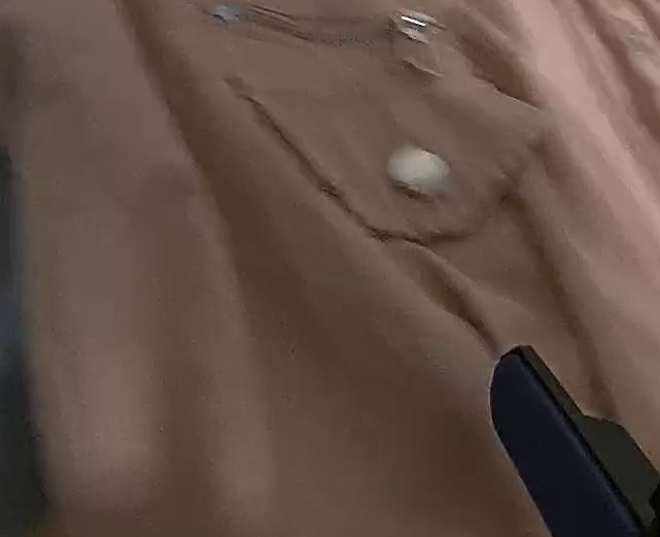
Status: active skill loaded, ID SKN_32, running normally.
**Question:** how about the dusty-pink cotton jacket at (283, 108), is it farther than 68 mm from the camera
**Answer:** yes

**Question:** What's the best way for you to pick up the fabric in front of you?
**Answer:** Pinch a raised fold of the cloth gently and lift slowly, keeping clear of the button and metal parts so they don't snag.

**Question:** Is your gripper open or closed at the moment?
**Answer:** I can't tell, because only one finger is clearly in view.

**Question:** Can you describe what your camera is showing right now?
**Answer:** A brownish-pink piece of fabric, apparently a garment, fills most of the view, with a pointed pocket flap held by a pale round button. There are folds in the cloth and shiny metallic bits near the top. A dark gripper finger reaches in from the lower right, and a dark bluish area shows along the left edge.

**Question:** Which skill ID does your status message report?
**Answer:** SKN_32

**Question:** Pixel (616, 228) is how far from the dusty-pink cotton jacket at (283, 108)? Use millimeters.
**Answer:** about 123 mm

